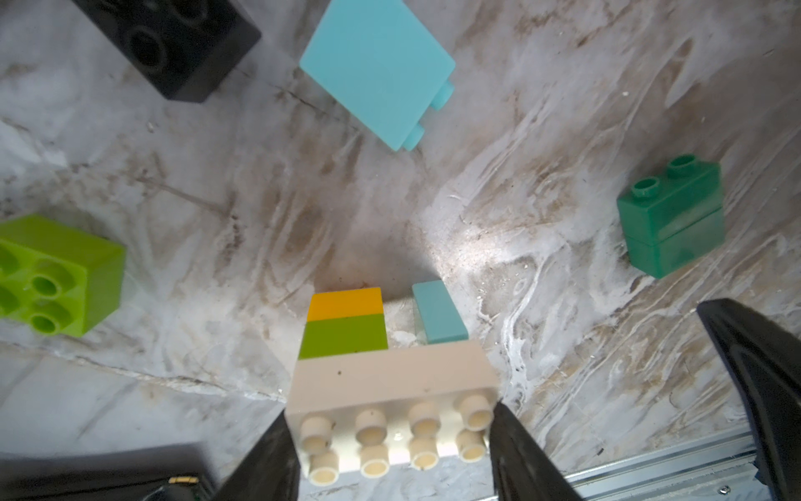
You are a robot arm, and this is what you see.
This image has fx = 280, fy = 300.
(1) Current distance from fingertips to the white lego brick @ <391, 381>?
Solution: 1.8 cm
